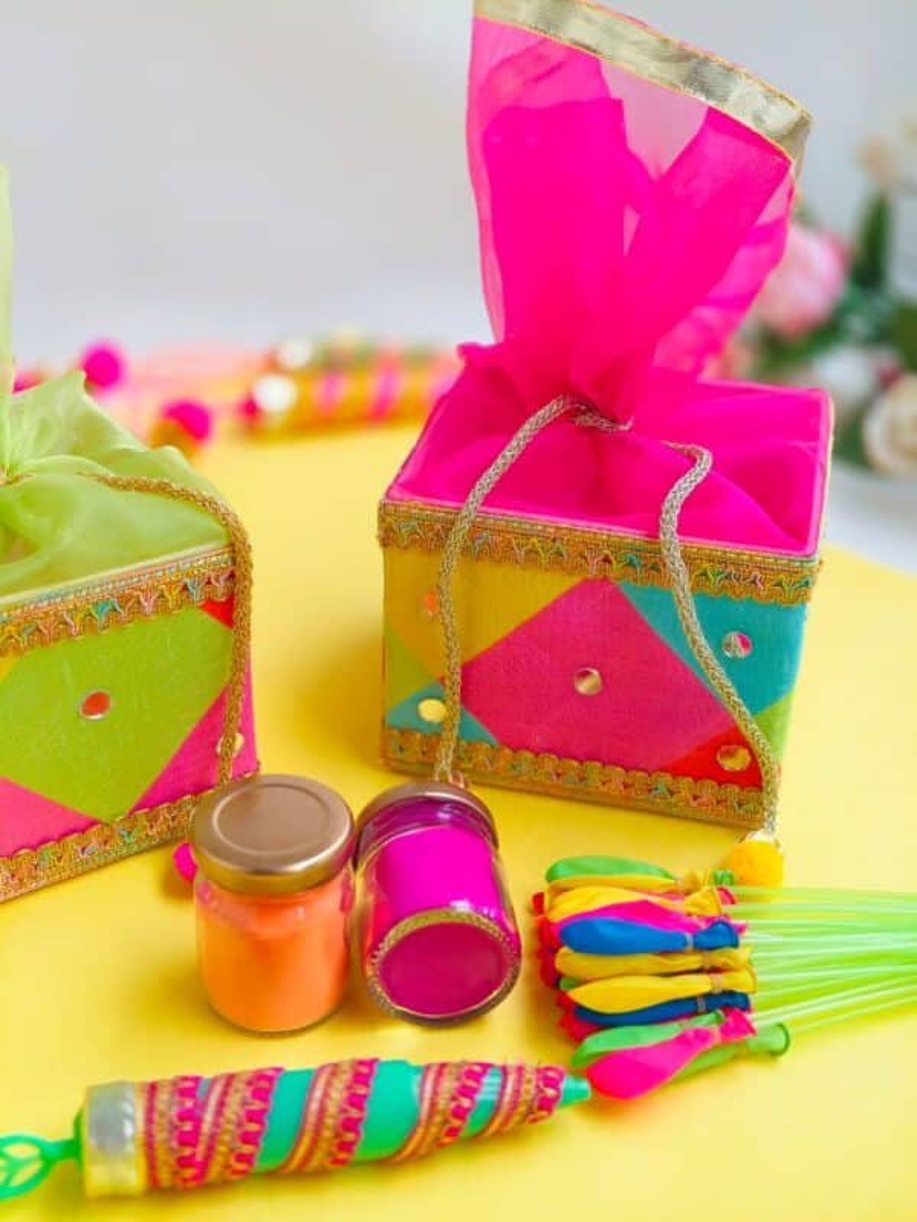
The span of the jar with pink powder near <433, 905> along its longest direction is 2.7 in.
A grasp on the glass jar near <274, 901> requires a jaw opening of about 1.7 in.
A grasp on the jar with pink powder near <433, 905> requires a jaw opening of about 1.7 in.
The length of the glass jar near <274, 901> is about 2.8 in.
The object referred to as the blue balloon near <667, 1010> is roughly 2.0 in long.
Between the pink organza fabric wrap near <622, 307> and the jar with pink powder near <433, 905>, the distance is 8.0 in.
